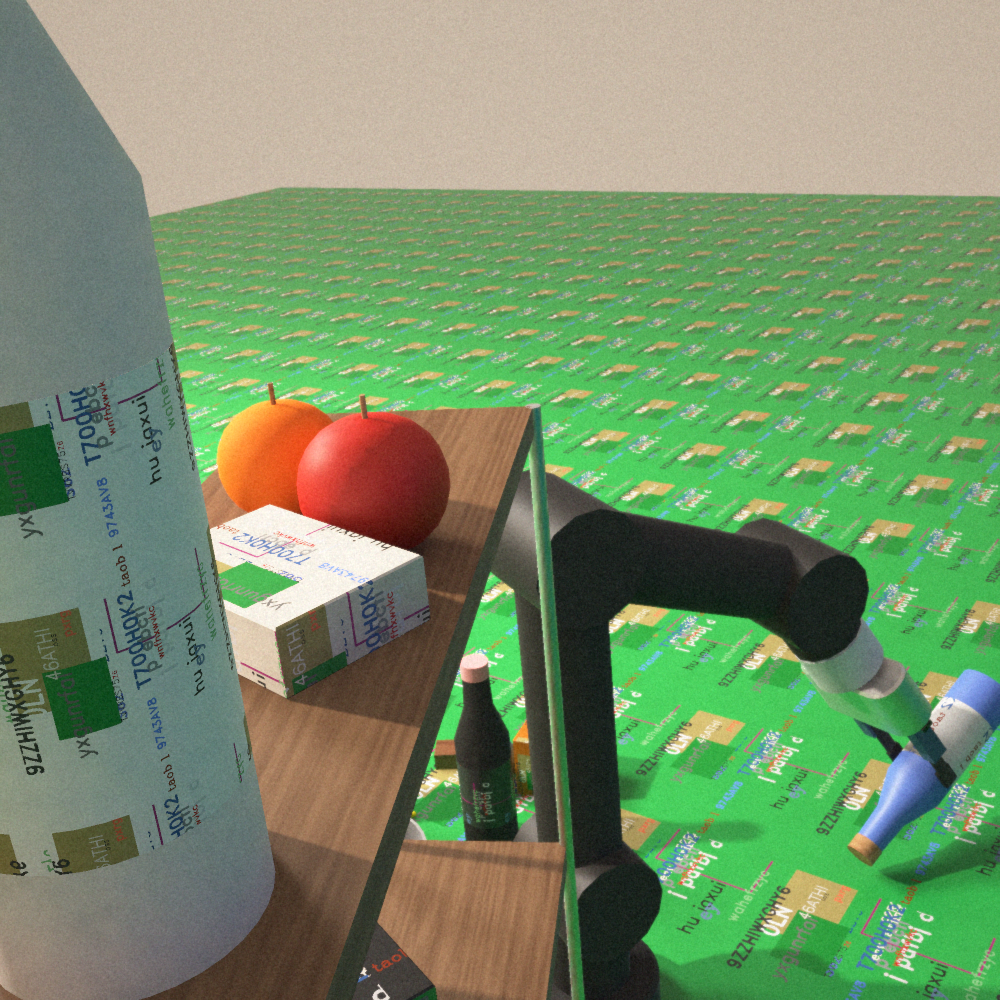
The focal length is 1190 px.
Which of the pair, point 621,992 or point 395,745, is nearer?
point 395,745

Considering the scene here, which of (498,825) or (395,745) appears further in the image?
(498,825)

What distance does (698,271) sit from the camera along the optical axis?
3.972 metres

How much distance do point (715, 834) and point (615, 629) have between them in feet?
1.590

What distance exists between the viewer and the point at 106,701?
0.259m

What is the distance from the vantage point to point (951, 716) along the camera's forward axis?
4.058ft

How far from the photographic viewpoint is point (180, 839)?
0.280m

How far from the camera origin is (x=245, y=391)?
3.091 m

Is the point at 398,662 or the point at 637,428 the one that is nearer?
the point at 398,662

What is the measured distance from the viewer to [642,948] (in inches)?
43.81

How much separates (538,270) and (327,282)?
0.774m

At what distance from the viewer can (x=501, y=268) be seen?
169.07 inches

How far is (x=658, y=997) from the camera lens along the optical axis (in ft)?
3.548

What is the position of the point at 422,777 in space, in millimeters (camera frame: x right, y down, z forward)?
(-25, 91, 388)

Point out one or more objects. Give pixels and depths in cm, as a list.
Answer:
- box (311, 596): 41.9 cm

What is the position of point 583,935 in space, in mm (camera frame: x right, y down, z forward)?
(70, 367, 1002)

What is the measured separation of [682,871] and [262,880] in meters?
1.024

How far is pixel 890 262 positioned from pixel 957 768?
2.945 metres
